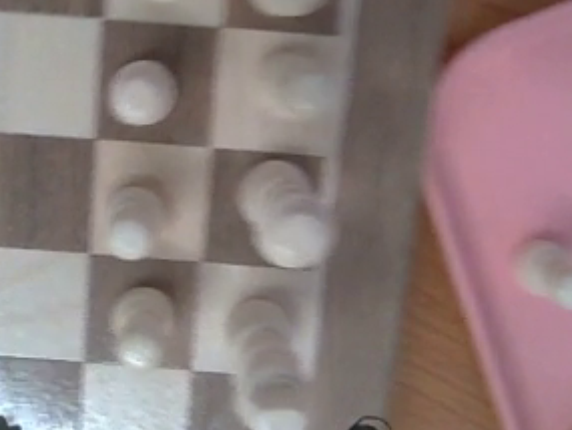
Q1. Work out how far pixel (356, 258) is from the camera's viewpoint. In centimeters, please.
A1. Close to 21.5cm.

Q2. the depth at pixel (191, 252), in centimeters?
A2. About 20.9cm from the camera.

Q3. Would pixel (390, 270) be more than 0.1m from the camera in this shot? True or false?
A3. true

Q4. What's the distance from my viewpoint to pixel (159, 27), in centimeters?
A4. 19.5cm from the camera.

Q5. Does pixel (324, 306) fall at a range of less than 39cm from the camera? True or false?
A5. true

